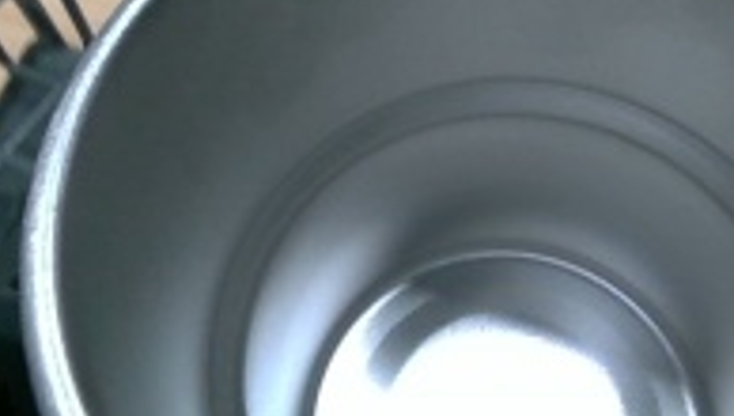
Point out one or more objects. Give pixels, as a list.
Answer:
- steel cup (554, 240)

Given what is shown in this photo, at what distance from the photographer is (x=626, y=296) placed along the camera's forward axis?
0.10m

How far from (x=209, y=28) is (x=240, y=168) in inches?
0.59

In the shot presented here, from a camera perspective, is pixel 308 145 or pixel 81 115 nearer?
pixel 81 115

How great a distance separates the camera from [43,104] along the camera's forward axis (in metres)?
0.19

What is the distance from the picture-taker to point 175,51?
0.07 meters

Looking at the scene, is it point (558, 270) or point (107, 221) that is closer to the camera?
point (107, 221)

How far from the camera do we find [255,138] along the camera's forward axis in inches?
3.12

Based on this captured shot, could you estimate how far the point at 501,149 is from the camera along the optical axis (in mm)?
93

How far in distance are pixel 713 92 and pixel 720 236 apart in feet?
0.06

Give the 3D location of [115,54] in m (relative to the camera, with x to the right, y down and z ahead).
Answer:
(-0.018, -0.011, 0.062)

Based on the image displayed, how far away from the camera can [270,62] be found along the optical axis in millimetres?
76

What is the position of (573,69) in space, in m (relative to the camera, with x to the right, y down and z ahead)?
(0.022, -0.015, 0.084)

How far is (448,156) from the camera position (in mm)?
94

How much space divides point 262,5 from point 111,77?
16mm

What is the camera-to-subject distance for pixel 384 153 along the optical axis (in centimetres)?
9.1
